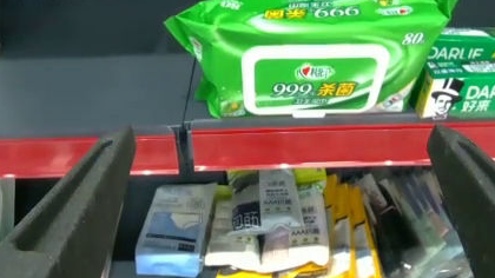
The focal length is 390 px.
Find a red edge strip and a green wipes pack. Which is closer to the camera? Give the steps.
Red edge strip: pixel (24, 158), depth ≈ 38.1 cm
Green wipes pack: pixel (307, 53), depth ≈ 31.4 cm
Comparison: 31.4 < 38.1
Closer to the camera: green wipes pack
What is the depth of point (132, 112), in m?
0.398
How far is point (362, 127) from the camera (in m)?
0.378
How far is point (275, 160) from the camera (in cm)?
38.4
